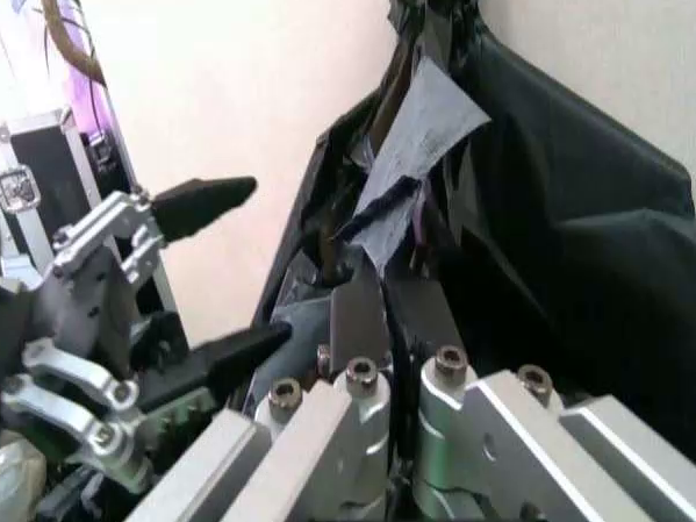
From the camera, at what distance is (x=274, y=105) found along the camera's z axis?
44.8 centimetres

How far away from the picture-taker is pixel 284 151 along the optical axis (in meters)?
0.460

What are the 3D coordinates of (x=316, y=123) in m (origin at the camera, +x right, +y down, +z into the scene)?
(-0.036, -0.115, 0.422)

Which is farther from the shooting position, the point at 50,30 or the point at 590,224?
the point at 50,30

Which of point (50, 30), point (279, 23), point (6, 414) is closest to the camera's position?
point (6, 414)

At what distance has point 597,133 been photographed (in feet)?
0.864

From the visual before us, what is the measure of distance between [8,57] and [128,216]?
5.974 ft

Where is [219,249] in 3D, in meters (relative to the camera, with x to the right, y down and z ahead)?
(-0.207, -0.014, 0.597)

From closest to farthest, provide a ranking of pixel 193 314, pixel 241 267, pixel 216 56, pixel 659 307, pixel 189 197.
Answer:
pixel 189 197 < pixel 659 307 < pixel 216 56 < pixel 241 267 < pixel 193 314

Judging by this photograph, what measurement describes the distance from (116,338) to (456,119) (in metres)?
0.158

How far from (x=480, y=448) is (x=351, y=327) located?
0.127ft

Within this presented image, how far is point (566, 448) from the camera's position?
64 millimetres

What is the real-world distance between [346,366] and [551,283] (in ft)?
0.880

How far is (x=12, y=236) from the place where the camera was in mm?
868

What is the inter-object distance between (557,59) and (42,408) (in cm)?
34.4

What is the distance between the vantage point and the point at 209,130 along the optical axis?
1.729ft

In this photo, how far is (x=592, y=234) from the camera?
28.1 centimetres

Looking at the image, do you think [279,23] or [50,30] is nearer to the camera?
[279,23]

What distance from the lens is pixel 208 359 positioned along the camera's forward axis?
0.151 metres

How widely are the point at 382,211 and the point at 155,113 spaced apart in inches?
22.88

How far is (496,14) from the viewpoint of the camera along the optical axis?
298 millimetres

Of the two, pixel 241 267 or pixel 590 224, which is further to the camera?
pixel 241 267

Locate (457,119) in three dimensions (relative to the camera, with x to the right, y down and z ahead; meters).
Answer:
(0.037, -0.036, 0.128)
